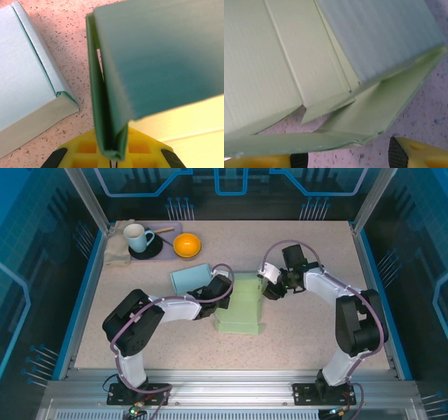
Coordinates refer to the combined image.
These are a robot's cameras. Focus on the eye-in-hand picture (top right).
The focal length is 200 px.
I'd like the distance from the camera to point column 437, row 127.
[A] 30 cm
[B] 16 cm
[B]
I'd like the distance from the camera to point column 318, row 127.
[A] 8 cm
[B] 34 cm
[C] 16 cm
[D] 71 cm
[C]
I'd like the distance from the camera to point column 434, row 73.
[A] 17 cm
[B] 11 cm
[C] 26 cm
[A]
I'd like the distance from the camera to point column 283, row 155.
[A] 5 cm
[B] 2 cm
[C] 3 cm
[D] 7 cm
[D]
I'd like the distance from the camera to point column 443, row 120.
[A] 17 cm
[B] 9 cm
[A]
I'd like the distance from the camera to point column 357, row 164.
[A] 42 cm
[B] 16 cm
[C] 26 cm
[B]
